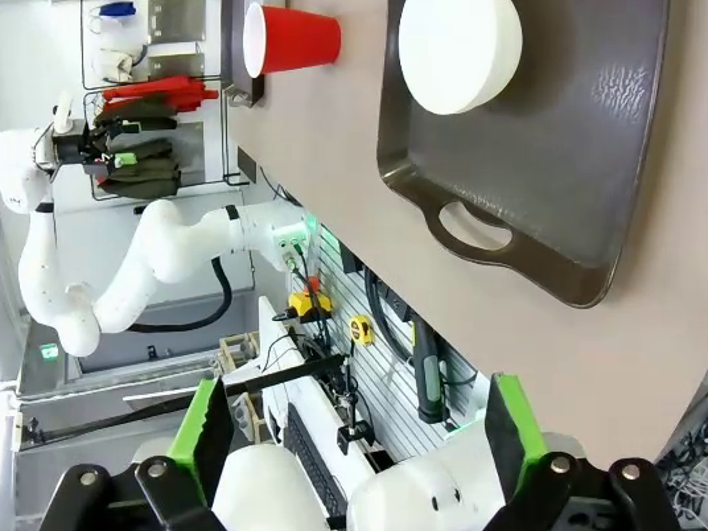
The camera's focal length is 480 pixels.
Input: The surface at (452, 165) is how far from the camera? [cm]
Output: 42.2cm
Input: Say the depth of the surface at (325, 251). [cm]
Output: 111.2cm
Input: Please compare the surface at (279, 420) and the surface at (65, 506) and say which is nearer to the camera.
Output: the surface at (65, 506)
